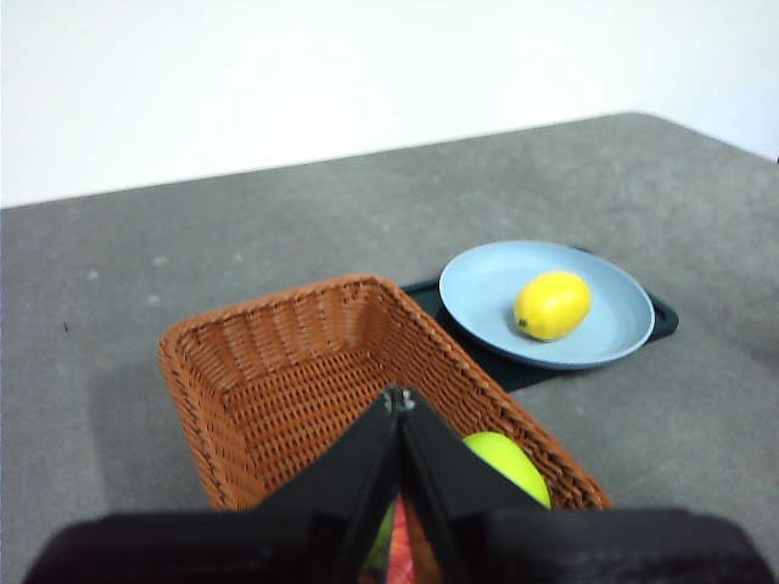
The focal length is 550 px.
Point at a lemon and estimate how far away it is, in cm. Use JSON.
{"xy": [550, 307], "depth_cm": 48.9}
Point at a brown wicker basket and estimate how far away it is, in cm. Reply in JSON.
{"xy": [272, 374], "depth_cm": 45.6}
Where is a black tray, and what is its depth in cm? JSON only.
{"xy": [515, 376], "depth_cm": 47.9}
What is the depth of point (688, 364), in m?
0.509
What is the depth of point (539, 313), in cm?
49.0
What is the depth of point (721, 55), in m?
1.118
